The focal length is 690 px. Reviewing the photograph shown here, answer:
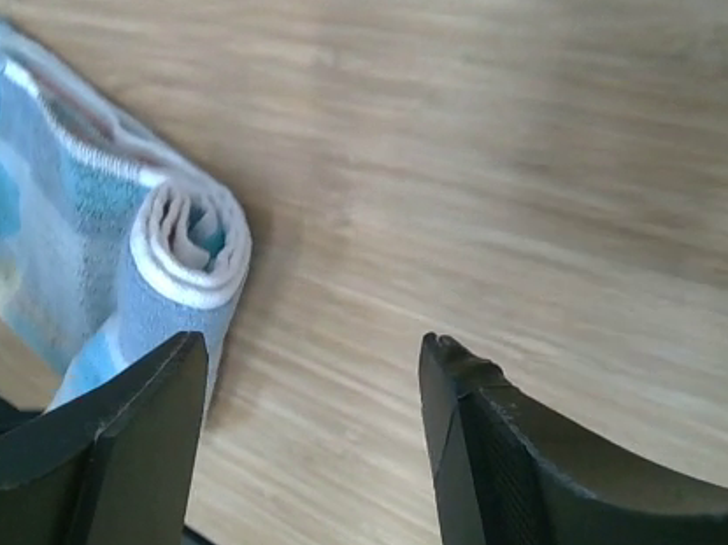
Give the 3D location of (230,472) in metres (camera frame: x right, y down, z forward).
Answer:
(-0.059, 0.088, 0.302)

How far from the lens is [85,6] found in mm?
246

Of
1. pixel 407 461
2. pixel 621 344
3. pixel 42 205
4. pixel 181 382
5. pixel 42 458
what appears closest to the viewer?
pixel 42 458

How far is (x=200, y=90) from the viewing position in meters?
0.229

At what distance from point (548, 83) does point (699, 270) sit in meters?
0.056

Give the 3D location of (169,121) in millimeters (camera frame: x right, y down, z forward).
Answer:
(-70, -54, 243)

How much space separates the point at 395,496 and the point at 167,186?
0.443ft

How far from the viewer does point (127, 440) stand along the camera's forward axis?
0.290 ft

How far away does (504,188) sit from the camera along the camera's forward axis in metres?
0.182

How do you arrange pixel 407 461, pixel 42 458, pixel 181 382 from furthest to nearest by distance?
pixel 407 461 > pixel 181 382 > pixel 42 458

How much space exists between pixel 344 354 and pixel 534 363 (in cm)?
6.8

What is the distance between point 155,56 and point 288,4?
64mm

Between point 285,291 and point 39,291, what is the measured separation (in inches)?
5.81

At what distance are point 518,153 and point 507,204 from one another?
0.046ft

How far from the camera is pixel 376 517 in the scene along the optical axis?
25.8cm

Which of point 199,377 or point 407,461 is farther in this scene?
point 407,461

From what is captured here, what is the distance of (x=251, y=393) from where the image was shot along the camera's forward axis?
273 millimetres

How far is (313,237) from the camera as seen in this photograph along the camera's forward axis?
22.5cm

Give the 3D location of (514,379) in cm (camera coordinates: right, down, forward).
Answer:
(4.3, 3.1, 20.1)

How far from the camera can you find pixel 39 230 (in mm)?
297

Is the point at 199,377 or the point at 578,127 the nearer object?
the point at 199,377

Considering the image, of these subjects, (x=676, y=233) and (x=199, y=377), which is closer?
(x=199, y=377)

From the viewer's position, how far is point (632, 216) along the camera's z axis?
16.7cm
